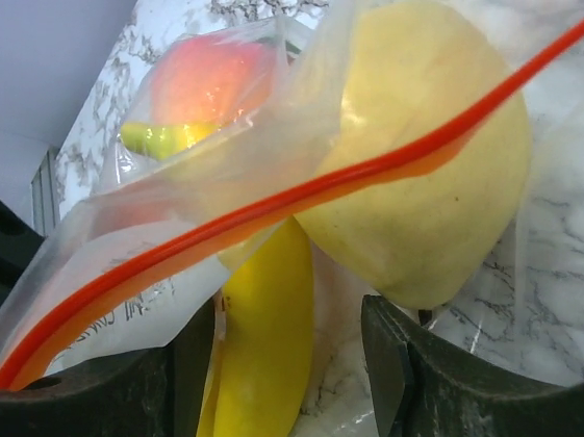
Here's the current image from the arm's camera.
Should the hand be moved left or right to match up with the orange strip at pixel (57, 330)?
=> Left
